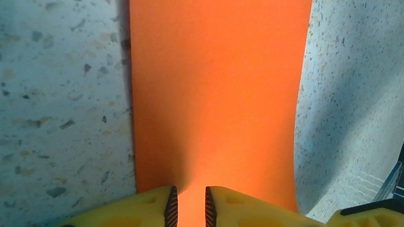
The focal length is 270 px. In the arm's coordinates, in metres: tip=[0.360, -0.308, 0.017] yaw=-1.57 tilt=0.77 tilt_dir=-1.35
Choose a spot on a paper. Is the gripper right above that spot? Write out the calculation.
Paper: pixel (214, 75)
Going straight down, the gripper lands at: (180, 191)
Offset right in the picture ≈ 0.015 m
Offset up in the picture ≈ 0.041 m
Picture right, in the arm's axes = (cos(yaw), sin(yaw)) = (cos(-1.57), sin(-1.57)) = (0.001, -1.000)
Picture up, in the arm's axes = (-sin(yaw), cos(yaw)) = (1.000, 0.001)
Move = offset right × picture right + offset up × picture up = 0.015 × (0.001, -1.000) + 0.041 × (1.000, 0.001) = (0.041, -0.015) m
Target = tip + move = (0.360, -0.308) + (0.041, -0.015) = (0.401, -0.323) m
Distance to move = √(0.041² + (-0.015)²) = 0.044 m
Lined up (within 0.02 m)? 0.044 ≥ 0.02, so no
